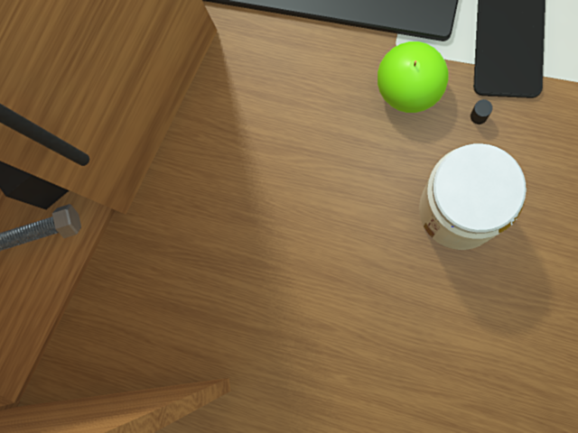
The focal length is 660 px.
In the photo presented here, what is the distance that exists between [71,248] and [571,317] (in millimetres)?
547

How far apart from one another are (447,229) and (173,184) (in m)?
0.32

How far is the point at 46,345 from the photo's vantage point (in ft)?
2.43

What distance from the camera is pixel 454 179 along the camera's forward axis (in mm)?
592

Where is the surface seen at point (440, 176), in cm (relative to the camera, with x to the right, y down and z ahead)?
(13.7, -3.6, 59.4)

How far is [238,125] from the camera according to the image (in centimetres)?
75.6

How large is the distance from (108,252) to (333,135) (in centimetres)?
28.7

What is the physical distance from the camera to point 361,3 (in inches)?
29.48

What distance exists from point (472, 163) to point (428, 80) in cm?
12.3

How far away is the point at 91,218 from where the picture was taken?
74.8cm

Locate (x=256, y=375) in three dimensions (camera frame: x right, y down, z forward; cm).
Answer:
(-3.6, 17.2, 71.1)

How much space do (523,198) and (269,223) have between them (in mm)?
276

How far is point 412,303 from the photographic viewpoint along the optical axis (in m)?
0.70

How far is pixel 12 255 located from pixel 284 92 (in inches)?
14.28

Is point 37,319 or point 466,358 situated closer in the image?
point 466,358

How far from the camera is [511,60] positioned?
0.72 m

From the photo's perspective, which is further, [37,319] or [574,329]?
[37,319]

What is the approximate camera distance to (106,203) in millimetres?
693

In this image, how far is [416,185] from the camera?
28.44 inches

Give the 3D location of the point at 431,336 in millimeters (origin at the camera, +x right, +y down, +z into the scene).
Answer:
(151, 128, 696)
